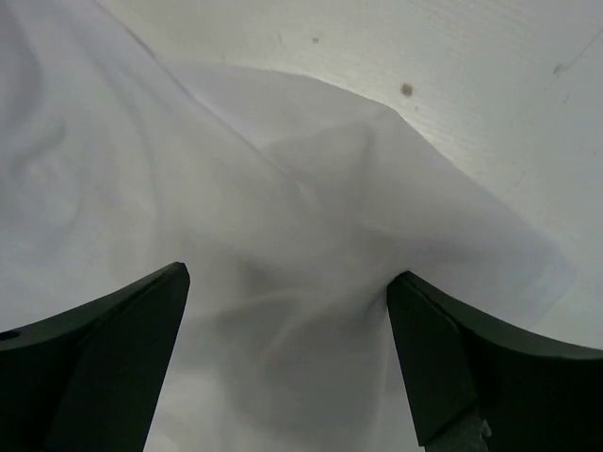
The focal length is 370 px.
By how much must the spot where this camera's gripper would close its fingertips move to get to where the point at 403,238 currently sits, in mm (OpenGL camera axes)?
(60, 13, -44)

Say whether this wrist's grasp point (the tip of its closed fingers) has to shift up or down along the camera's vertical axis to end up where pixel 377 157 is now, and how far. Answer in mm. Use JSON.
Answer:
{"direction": "up", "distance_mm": 56}

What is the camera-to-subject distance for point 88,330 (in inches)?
3.21

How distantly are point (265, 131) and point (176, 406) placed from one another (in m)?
0.19

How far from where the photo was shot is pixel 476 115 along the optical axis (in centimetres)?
19.0

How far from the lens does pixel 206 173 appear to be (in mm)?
216

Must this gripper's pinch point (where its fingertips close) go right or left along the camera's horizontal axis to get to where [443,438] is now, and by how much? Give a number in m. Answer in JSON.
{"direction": "right", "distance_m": 0.042}

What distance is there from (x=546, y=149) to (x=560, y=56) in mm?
45

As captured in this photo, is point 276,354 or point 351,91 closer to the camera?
point 351,91

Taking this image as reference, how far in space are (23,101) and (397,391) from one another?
0.29 metres

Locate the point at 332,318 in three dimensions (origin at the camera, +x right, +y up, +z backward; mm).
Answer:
(17, -49, -209)

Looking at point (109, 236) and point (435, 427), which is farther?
point (109, 236)

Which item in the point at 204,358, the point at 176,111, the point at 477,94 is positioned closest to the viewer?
the point at 477,94

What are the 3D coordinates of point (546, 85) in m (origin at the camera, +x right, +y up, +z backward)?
(0.123, 0.073, -0.183)

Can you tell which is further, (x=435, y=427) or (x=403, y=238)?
(x=403, y=238)

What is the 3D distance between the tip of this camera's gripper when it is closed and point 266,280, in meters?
0.07

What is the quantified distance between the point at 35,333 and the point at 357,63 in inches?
7.19

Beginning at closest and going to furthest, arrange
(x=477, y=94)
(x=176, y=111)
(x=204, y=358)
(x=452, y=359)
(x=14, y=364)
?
1. (x=14, y=364)
2. (x=452, y=359)
3. (x=477, y=94)
4. (x=176, y=111)
5. (x=204, y=358)

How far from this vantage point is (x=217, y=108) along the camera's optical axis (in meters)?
0.21

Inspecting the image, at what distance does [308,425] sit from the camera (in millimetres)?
229

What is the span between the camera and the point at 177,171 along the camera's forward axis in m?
0.22

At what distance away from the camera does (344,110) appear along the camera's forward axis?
199mm

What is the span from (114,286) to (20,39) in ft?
0.53

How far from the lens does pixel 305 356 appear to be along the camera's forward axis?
0.719ft

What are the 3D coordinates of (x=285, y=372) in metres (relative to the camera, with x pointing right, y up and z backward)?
(-0.010, -0.086, -0.224)

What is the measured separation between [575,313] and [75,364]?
0.23 meters

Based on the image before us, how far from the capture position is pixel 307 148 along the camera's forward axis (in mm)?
204
